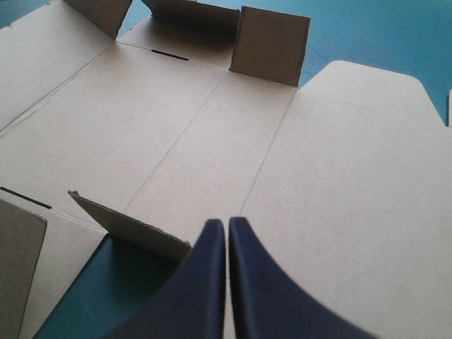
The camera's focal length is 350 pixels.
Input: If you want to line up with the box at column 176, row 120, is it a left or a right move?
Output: left
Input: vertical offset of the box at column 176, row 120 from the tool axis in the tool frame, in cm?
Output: 3.8 down
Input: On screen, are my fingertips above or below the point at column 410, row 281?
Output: above
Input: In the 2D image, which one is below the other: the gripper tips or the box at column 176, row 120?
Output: the gripper tips
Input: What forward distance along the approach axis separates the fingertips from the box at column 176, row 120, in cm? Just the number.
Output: 29.6
